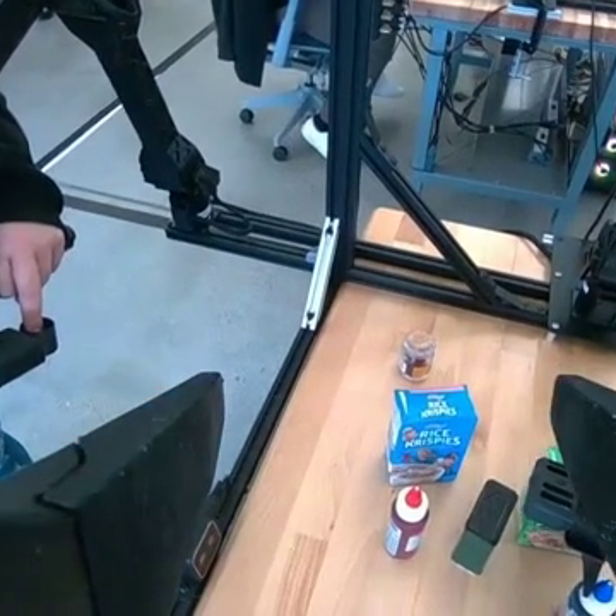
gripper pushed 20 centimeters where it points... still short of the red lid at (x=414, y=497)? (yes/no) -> Yes.
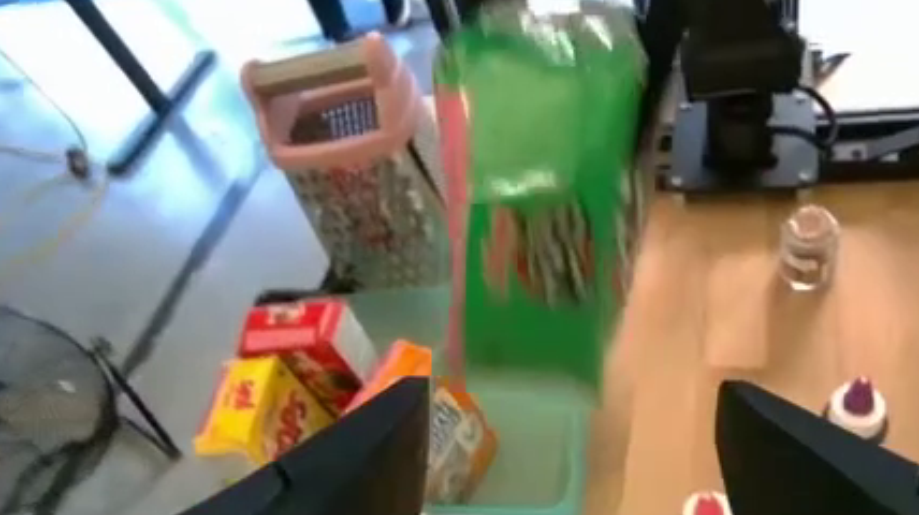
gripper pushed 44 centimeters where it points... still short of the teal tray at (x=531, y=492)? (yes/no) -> No.
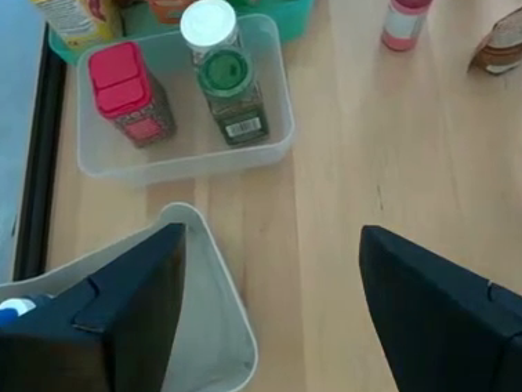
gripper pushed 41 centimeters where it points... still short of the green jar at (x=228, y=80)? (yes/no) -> No.
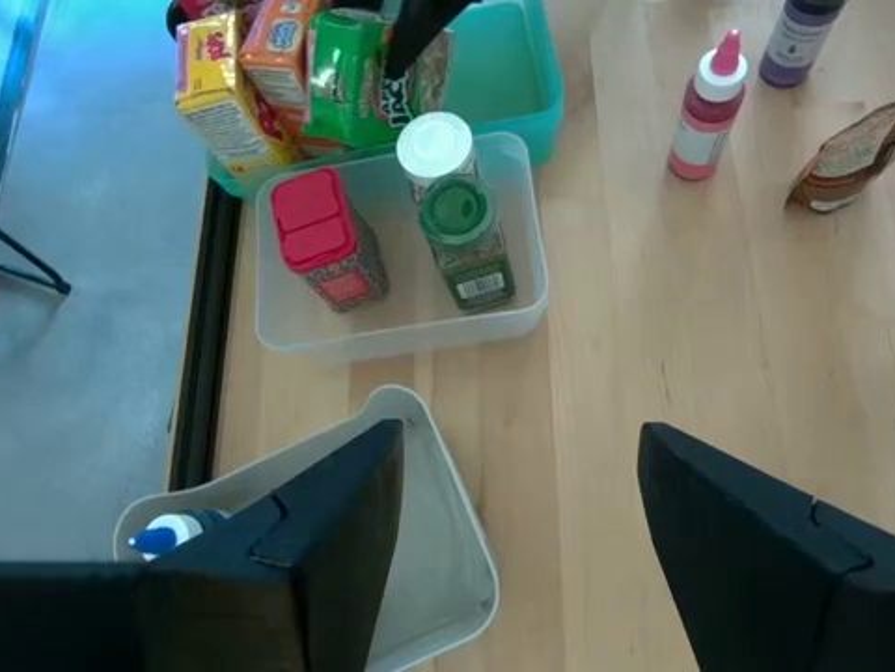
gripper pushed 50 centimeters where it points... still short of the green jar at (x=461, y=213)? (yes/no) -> No.
